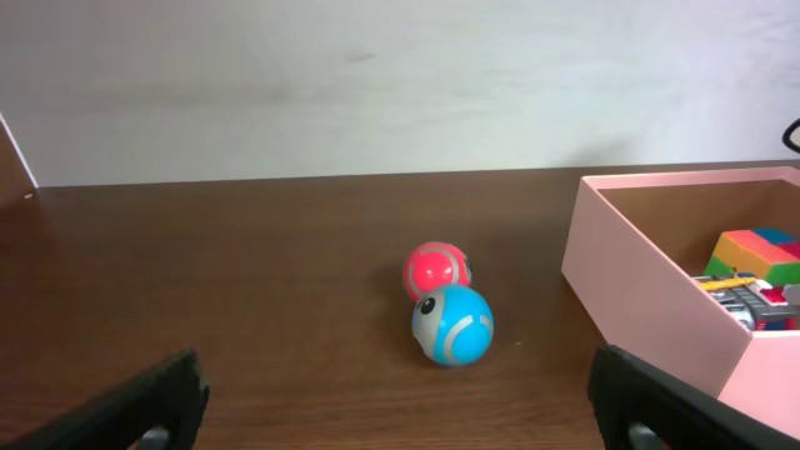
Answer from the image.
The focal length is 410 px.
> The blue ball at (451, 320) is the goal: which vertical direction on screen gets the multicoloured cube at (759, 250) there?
Down
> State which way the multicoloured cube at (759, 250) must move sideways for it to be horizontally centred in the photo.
Left
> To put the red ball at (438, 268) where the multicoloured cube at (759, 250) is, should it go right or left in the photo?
Right
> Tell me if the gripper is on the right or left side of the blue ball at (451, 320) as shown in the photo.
Left
